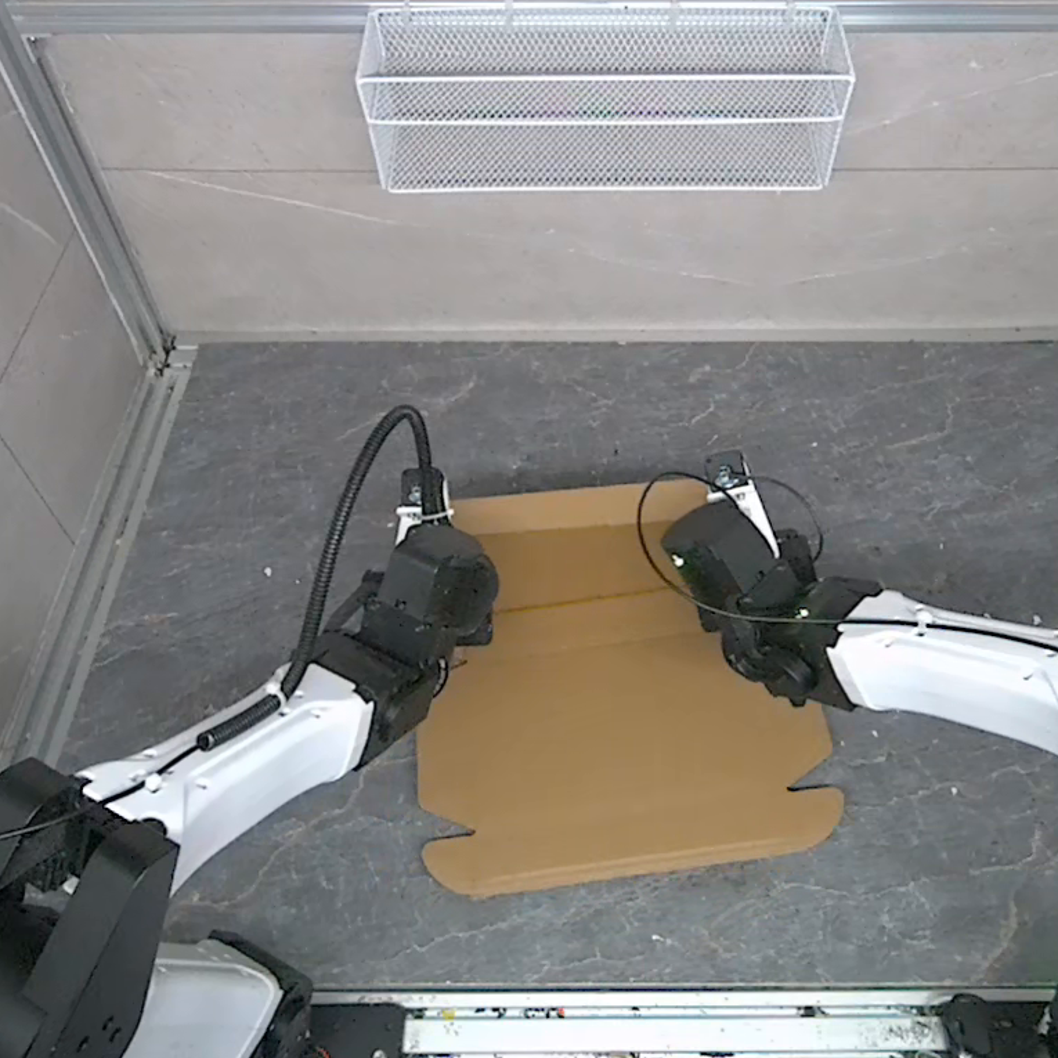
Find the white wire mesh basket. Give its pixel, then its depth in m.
(509, 96), 0.919 m
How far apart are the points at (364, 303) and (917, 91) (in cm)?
67.9
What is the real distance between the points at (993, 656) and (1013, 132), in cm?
70.3
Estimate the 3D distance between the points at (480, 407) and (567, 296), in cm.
18.0
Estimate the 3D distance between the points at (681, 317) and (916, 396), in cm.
29.5
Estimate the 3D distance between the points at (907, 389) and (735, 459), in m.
0.46
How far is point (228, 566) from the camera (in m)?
1.03
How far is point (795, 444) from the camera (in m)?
1.13
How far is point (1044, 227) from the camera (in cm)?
115.9
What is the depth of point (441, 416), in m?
1.16
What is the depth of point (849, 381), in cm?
119.6
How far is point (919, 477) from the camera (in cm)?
110.8
